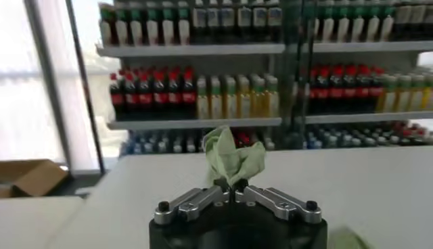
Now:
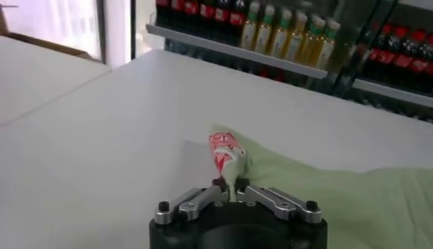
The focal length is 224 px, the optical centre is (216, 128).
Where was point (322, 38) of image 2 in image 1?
[267, 91]
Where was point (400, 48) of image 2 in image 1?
[329, 83]
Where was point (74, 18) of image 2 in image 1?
[30, 131]
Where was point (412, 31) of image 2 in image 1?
[332, 67]
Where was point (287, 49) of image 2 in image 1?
[240, 109]
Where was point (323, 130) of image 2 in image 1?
[296, 192]
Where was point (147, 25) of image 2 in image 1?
[108, 123]
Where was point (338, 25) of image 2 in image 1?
[276, 79]
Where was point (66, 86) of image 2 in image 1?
[42, 237]
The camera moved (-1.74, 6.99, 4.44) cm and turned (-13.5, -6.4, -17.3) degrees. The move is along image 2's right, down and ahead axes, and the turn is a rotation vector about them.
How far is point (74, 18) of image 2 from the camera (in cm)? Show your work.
Same point in image 1: (30, 131)
Lens distortion: small
Corrected for the turn = (30, 131) rotated by (13.5, 6.4, 17.3) degrees = (75, 29)
Disparity in y = 29 - 18 = 11 px
Pixels from centre = 29 - 128 = -99 px
Depth = (focal length * move down - pixels from centre * move ahead) / disparity = (224 * 6.99 - (-99) * 4.44) / 11 = (1565.76 - (-439.56)) / 11 = 2005.32 / 11 = 182.3 cm
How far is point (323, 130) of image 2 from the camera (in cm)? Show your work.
Same point in image 1: (296, 192)
Lens distortion: small
Corrected for the turn = (296, 192) rotated by (13.5, 6.4, 17.3) degrees = (305, 164)
Disparity in y = 164 - 130 = 34 px
Pixels from centre = 164 - 128 = 36 px
Depth = (focal length * move down - pixels from centre * move ahead) / disparity = (224 * 6.99 - 36 * 4.44) / 34 = (1565.76 - 159.84) / 34 = 1405.92 / 34 = 41.4 cm
